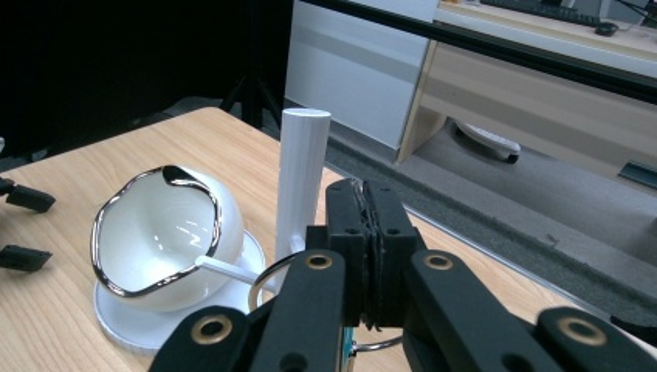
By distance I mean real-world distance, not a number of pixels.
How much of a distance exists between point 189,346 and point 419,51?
1.506 meters

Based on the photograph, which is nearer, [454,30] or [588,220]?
[454,30]

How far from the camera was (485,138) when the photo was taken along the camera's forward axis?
1.839 m

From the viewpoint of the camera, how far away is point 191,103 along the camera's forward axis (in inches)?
63.11

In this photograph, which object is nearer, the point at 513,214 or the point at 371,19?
the point at 371,19

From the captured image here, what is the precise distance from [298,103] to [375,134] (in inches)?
20.27

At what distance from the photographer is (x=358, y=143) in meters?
1.774

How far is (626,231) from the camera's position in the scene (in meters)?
1.499

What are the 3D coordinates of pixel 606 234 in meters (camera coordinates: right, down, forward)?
(1.219, 0.215, 1.461)

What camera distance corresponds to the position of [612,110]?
1115 mm

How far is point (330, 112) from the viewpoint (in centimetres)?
181.1

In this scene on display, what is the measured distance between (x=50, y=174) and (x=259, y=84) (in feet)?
4.084

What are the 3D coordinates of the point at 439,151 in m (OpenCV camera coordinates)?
(0.612, -0.190, 1.849)

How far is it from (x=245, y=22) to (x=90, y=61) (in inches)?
24.74

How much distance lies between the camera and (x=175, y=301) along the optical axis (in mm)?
287

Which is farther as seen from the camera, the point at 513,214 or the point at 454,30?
the point at 513,214

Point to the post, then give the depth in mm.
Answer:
[302, 169], 146 mm

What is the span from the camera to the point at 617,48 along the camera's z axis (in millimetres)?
1023

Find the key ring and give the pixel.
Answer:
(259, 287)
